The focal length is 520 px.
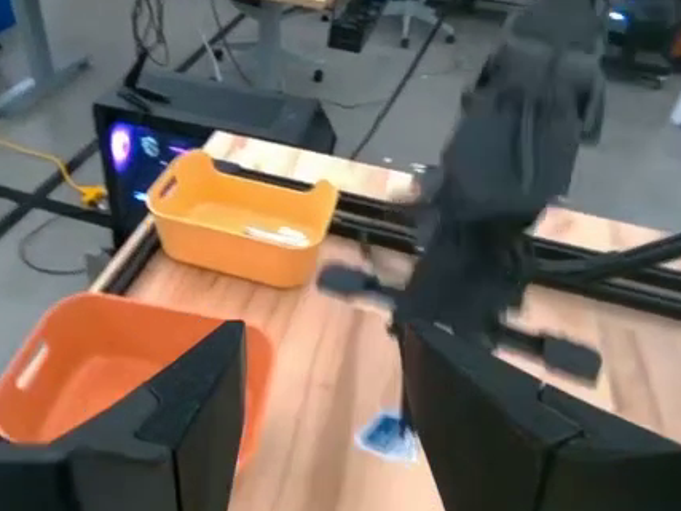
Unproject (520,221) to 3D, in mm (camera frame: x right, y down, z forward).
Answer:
(93, -18, 282)

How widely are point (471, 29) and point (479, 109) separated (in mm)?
4195

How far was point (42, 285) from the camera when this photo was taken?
1.584 metres

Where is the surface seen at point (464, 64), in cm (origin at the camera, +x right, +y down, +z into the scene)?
(81.3, -126.6, 353.3)

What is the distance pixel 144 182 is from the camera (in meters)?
1.364

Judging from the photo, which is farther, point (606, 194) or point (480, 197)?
point (606, 194)

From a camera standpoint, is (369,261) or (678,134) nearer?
(369,261)

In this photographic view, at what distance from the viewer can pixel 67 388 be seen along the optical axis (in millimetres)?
447

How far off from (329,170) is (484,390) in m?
0.724

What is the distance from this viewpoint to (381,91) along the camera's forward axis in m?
3.043

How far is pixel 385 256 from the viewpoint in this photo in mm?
667

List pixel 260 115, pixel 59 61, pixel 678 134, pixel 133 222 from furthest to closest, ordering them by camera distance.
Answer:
pixel 678 134, pixel 59 61, pixel 133 222, pixel 260 115

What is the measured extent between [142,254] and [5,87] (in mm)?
2544

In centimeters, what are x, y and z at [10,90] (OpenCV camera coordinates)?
(-161.8, -81.2, 235.1)

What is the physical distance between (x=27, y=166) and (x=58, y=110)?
492mm

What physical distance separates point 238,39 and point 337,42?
4.930 ft

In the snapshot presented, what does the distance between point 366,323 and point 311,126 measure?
776 mm

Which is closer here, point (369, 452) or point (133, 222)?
point (369, 452)

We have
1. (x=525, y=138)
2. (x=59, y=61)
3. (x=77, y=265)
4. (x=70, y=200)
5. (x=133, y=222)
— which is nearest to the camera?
(x=525, y=138)

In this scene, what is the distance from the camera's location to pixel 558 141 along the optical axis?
27.4 cm

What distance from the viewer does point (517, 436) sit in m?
0.067

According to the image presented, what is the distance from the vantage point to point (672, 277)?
0.696 metres

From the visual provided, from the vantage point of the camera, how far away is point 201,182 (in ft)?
2.143
